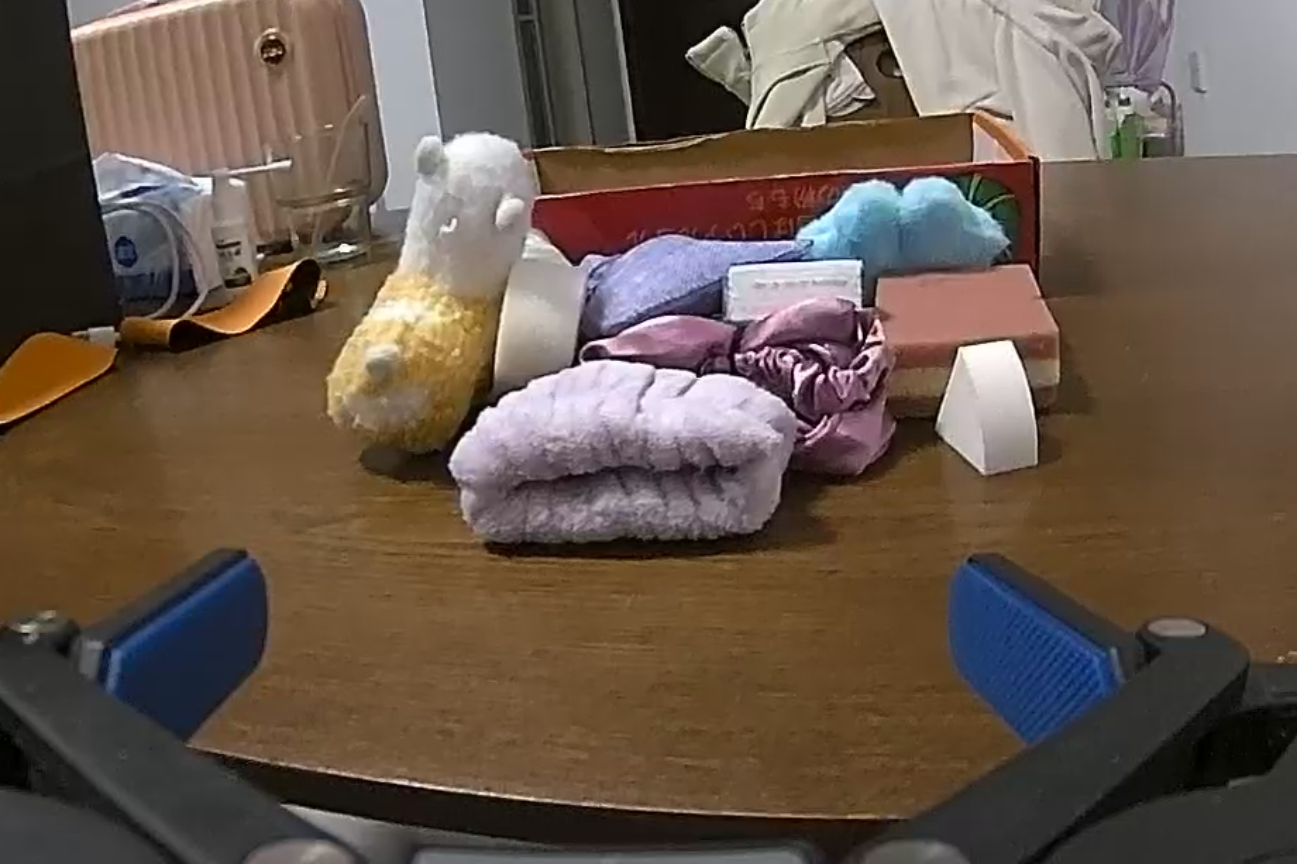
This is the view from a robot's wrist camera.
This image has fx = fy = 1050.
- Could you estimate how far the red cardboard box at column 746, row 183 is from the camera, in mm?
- Approximately 517mm.
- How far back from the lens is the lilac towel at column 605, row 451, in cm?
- I'd estimate 31.1cm.
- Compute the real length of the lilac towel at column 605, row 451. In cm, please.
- That's around 10.5cm.
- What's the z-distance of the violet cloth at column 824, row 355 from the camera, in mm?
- The violet cloth at column 824, row 355 sits about 368mm away.
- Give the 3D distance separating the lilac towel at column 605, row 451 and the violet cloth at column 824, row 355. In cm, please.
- It's about 9.9cm.
